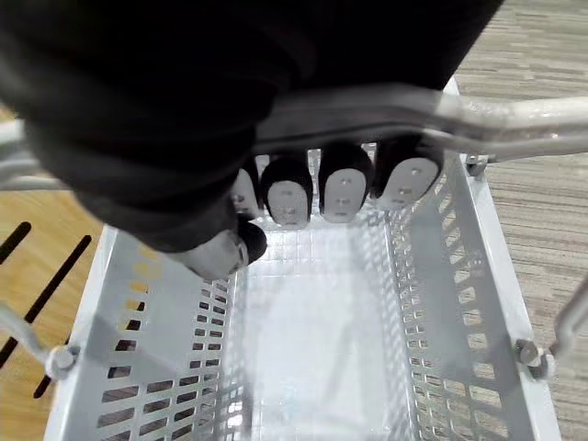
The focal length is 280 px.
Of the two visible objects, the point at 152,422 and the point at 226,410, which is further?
the point at 226,410

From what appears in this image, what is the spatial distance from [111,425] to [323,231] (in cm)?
29.5

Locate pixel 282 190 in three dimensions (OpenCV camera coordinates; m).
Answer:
(-0.001, -0.013, 0.088)

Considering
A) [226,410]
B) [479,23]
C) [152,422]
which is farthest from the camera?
[226,410]

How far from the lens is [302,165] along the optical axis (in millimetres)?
88

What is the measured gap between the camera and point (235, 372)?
325 millimetres

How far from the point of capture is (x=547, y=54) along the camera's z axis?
1.00 m

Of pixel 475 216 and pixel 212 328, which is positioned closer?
pixel 475 216

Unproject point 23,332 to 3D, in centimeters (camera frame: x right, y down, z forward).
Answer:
(-16.0, 6.1, 16.6)

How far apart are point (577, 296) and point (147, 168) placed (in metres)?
0.18

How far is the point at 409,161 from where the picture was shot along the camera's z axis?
0.08 m

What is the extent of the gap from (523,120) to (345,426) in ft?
1.09

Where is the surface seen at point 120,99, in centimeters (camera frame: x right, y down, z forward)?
(-2.6, -2.1, 4.4)

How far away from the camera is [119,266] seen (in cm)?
18.6

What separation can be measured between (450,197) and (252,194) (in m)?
0.16

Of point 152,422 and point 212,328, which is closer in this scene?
point 152,422

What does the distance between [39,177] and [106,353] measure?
0.439ft

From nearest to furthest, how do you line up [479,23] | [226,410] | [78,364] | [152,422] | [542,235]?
[479,23]
[78,364]
[152,422]
[226,410]
[542,235]

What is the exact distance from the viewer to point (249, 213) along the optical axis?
0.332 ft

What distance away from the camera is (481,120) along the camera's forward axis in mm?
69

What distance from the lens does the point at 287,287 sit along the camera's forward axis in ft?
1.19

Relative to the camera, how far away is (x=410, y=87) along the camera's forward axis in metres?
0.07
